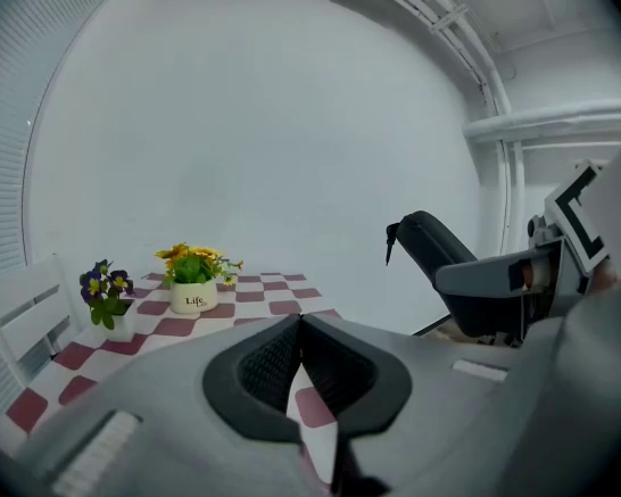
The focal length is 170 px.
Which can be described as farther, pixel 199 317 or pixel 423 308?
pixel 423 308

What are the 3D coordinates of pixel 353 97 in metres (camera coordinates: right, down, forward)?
(0.242, -0.803, 0.710)

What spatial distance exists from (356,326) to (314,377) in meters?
0.042

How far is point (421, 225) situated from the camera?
17.3 cm

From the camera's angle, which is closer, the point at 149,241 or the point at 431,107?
the point at 149,241

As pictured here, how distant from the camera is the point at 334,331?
0.087 meters

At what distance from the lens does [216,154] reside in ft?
1.804

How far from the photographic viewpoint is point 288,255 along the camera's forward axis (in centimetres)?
73.0

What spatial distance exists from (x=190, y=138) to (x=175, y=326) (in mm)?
655

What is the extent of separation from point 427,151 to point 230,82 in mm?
1278

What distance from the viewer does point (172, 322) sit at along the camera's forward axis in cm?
30.1

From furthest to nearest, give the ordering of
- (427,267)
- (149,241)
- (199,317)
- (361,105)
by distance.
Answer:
(361,105)
(149,241)
(199,317)
(427,267)

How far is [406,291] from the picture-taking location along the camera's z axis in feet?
3.526

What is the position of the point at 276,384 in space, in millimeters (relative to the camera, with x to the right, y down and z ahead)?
(-17, 75, 81)

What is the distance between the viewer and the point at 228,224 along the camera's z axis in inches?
24.32

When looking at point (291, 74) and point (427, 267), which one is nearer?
point (427, 267)

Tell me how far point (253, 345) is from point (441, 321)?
2015 mm

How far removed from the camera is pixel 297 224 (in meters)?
0.723

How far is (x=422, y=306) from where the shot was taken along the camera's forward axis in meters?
1.195

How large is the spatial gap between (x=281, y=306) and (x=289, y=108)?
0.790 m

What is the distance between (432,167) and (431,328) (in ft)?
4.509

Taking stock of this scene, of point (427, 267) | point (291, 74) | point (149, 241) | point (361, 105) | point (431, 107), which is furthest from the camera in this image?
point (431, 107)

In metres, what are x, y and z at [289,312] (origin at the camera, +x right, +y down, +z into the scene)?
(-0.053, 0.165, 0.429)
